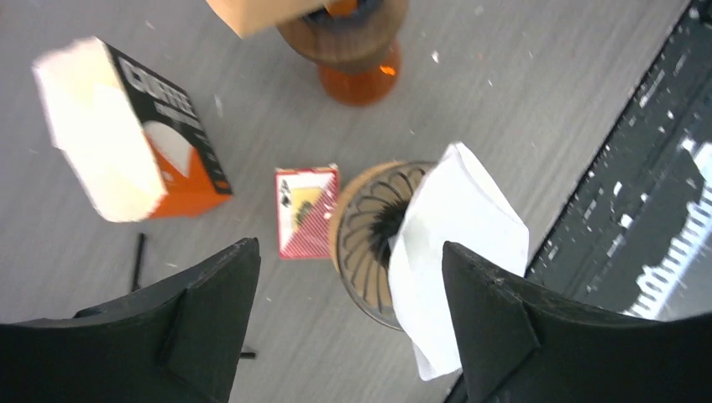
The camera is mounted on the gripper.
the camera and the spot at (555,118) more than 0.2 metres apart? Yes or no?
Yes.
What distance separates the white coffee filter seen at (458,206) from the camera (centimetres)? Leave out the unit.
20.5
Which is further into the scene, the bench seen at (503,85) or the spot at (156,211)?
bench seen at (503,85)
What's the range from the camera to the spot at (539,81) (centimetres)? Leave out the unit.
37.2
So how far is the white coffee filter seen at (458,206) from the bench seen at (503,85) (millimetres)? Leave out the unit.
232
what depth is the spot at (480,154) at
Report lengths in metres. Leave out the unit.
0.378
